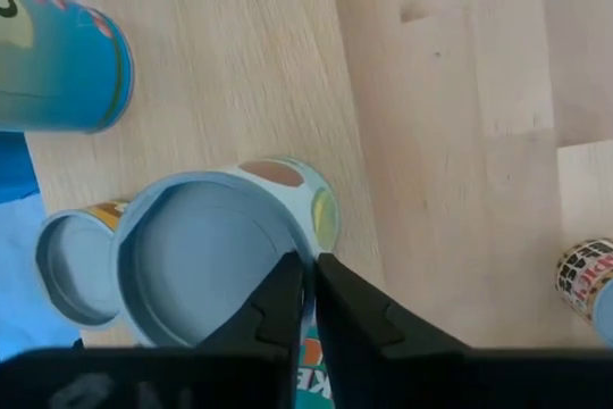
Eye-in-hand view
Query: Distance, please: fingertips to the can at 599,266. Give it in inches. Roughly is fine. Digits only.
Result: 10
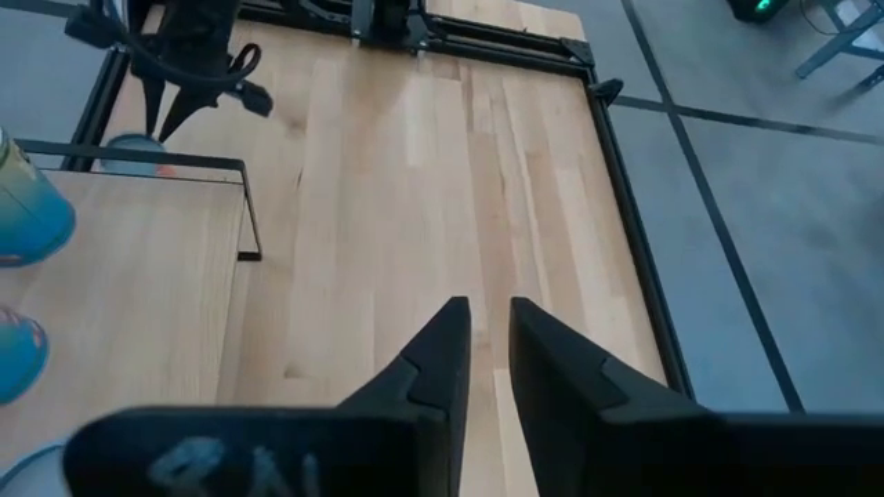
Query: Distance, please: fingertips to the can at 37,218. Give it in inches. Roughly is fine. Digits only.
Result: 14
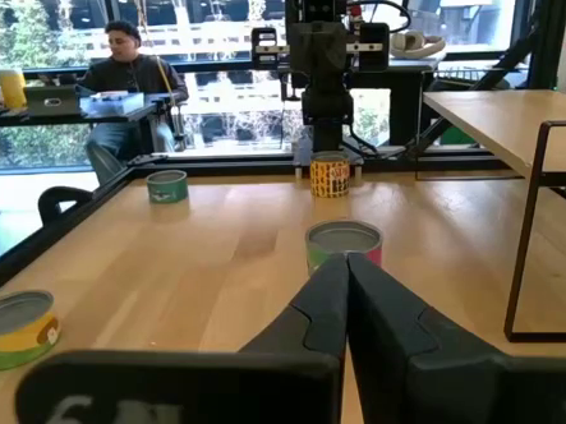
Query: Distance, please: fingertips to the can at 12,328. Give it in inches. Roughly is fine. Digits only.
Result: 13
